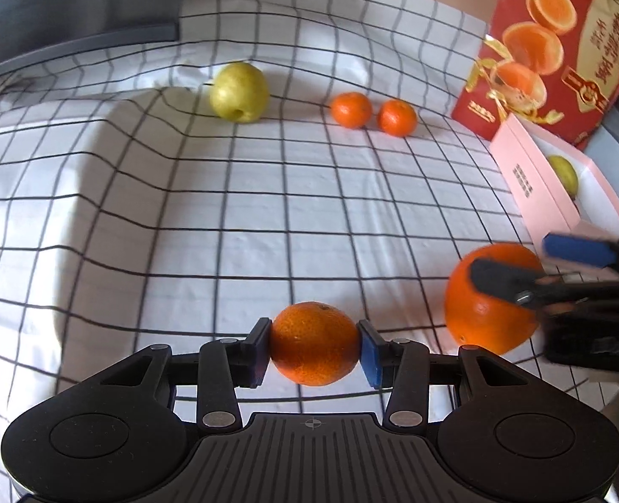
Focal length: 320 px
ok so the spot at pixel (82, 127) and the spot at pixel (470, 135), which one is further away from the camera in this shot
the spot at pixel (470, 135)
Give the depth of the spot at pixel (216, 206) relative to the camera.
approximately 230 millimetres
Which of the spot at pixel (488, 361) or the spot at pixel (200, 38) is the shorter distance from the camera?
the spot at pixel (488, 361)
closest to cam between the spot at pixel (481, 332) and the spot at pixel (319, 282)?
the spot at pixel (481, 332)
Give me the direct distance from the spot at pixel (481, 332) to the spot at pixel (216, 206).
approximately 199 millimetres
